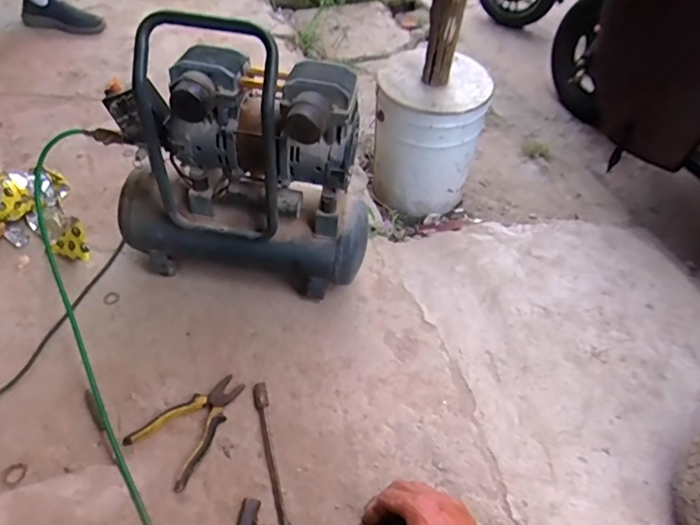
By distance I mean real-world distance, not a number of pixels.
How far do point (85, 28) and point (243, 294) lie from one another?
1.394 metres

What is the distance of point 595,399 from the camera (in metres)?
0.922

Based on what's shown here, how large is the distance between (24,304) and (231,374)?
432 millimetres

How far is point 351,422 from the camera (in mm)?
822

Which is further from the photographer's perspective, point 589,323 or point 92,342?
point 589,323

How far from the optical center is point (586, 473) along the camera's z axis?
0.811 metres

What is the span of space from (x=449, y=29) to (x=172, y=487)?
1.093m

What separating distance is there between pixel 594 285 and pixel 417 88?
63.9 cm

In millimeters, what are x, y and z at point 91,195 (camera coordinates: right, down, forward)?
(-615, -159, 1158)

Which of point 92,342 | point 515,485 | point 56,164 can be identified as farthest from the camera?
point 56,164

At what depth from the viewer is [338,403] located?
842mm

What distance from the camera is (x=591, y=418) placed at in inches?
35.29

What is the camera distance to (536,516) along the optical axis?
750mm

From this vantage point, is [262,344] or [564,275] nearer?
[262,344]

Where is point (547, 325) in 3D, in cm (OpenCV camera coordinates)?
(41.9, 13.4, 103.1)

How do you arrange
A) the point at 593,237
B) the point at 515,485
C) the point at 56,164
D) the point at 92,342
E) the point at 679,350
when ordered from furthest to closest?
the point at 593,237 → the point at 56,164 → the point at 679,350 → the point at 92,342 → the point at 515,485

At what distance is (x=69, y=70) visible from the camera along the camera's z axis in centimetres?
152.6

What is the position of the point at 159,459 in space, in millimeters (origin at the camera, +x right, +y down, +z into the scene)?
(-291, 302, 744)

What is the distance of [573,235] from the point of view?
1317mm

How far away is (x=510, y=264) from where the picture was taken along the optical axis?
3.784ft

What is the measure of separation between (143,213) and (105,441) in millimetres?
391

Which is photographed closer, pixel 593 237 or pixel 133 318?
pixel 133 318

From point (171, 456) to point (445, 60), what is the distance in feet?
3.466
